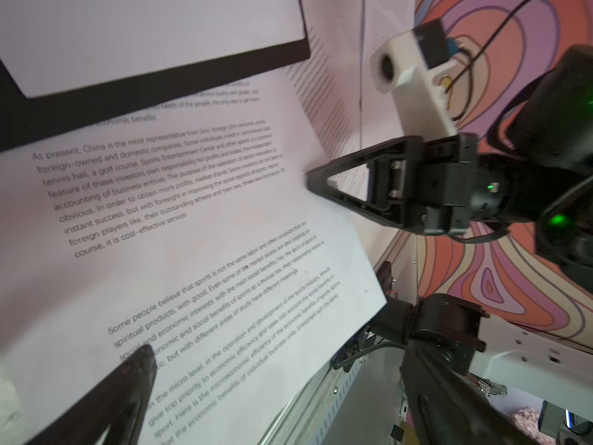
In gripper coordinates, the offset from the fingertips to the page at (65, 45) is 9.5 centimeters left, 10.3 centimeters up and 7.4 centimeters forward.
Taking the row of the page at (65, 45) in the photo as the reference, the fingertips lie below it.
